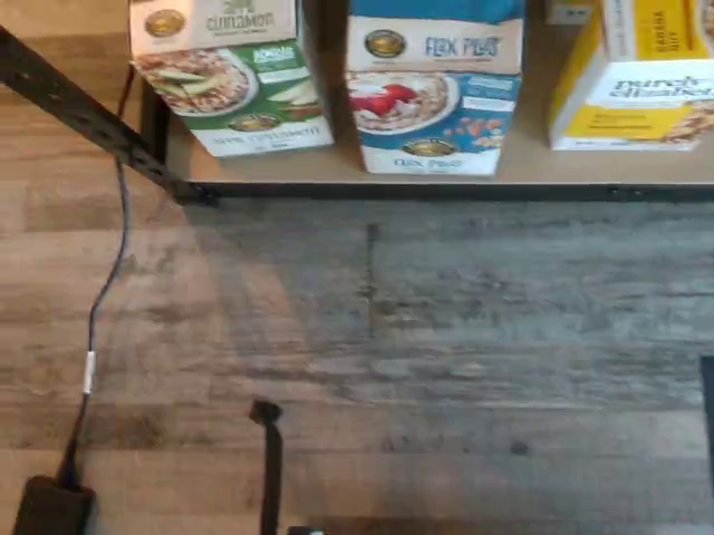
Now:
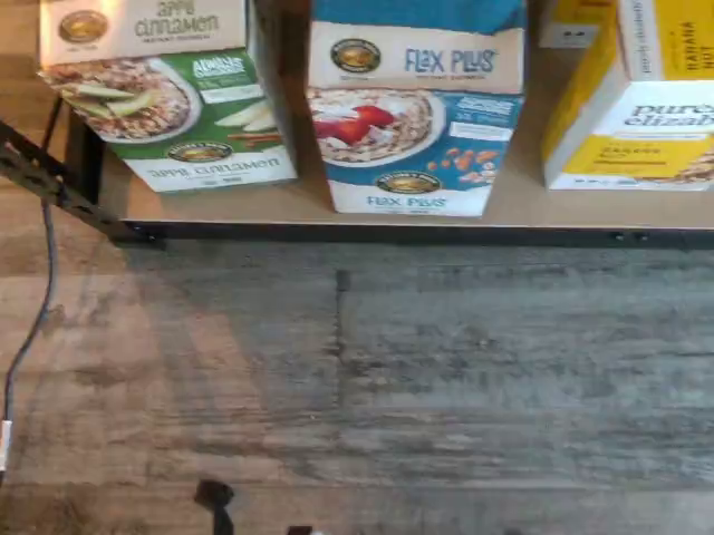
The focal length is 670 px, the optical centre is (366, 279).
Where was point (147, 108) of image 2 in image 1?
[214, 88]
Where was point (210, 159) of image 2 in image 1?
[262, 129]
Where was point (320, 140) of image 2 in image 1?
[355, 113]
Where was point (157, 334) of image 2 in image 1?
[215, 279]
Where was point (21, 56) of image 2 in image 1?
[91, 36]
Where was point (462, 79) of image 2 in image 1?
[471, 62]
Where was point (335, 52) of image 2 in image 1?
[368, 41]
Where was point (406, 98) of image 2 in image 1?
[426, 78]
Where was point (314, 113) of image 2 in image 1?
[350, 91]
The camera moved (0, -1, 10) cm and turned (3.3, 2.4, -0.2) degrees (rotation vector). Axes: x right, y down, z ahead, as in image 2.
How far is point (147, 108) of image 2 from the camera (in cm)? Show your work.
Same point in image 1: (214, 88)
Lens distortion: small
Without the rotation = (214, 88) rotated by (-3.3, -2.4, 0.2) degrees = (187, 127)
Shift in x = 187 − 147 = 40 px
Pixels from centre = 187 − 366 = -179 px
Depth = (focal length × move right − pixels from centre × move ahead) ÷ shift = (670 × 0 − (-179) × 10) ÷ 40 = (0 − (-1790)) ÷ 40 = 1790 ÷ 40 = 44.8 cm
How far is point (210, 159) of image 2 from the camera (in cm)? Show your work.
Same point in image 1: (262, 129)
Lens distortion: small
Without the rotation = (262, 129) rotated by (-3.3, -2.4, 0.2) degrees = (235, 168)
Shift in x = 235 − 210 = 25 px
Pixels from centre = 235 − 366 = -131 px
Depth = (focal length × move right − pixels from centre × move ahead) ÷ shift = (670 × 0 − (-131) × 10) ÷ 25 = (0 − (-1310)) ÷ 25 = 1310 ÷ 25 = 52.4 cm
